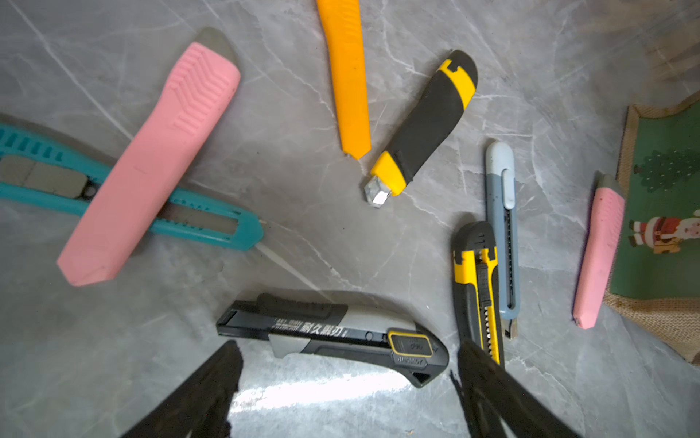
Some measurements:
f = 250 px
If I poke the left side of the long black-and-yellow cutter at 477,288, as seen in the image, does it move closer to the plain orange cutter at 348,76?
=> no
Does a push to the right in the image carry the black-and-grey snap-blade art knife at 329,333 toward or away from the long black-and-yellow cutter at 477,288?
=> toward
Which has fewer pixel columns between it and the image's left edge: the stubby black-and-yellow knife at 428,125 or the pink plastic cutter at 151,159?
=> the pink plastic cutter
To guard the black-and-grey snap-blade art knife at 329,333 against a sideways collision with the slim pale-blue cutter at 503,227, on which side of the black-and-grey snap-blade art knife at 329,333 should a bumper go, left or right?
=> right
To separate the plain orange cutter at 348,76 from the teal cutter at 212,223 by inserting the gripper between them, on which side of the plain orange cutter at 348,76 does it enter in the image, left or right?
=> left
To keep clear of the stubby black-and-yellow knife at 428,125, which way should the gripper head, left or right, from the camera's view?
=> left
